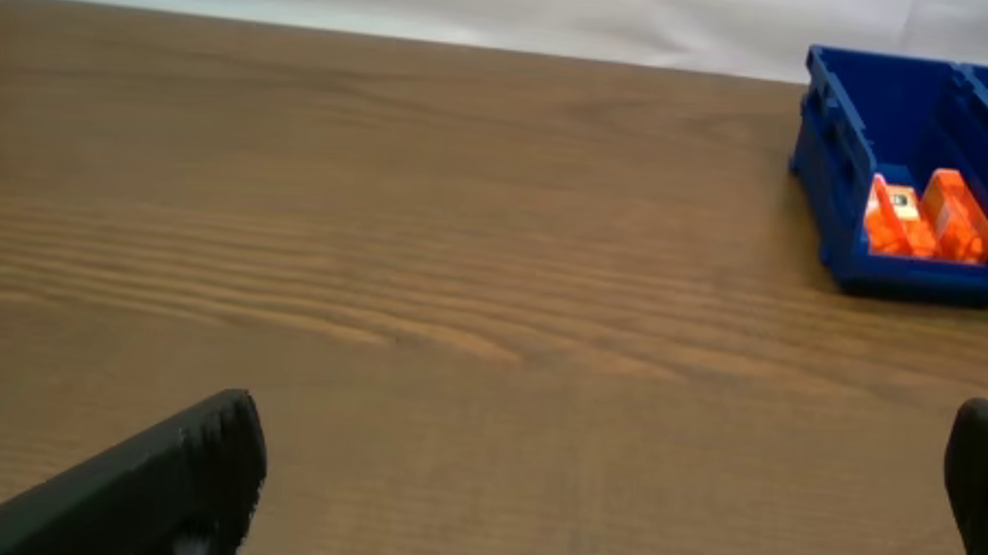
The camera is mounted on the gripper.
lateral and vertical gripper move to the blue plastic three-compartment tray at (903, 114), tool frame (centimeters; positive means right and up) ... (18, -10)
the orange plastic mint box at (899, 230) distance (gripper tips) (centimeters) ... 33
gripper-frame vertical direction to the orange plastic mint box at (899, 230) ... down
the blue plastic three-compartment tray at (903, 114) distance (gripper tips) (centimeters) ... 44
